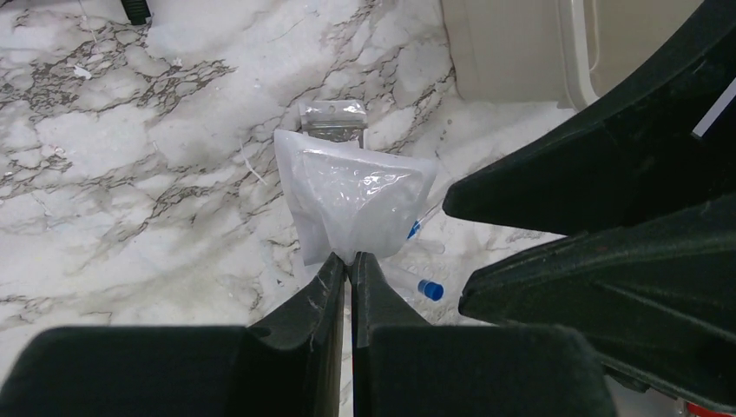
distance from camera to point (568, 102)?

10.1 inches

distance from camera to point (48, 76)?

8.8 inches

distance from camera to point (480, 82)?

13.2 inches

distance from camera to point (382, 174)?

5.0 inches

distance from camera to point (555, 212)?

5.9 inches

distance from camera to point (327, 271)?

4.6 inches

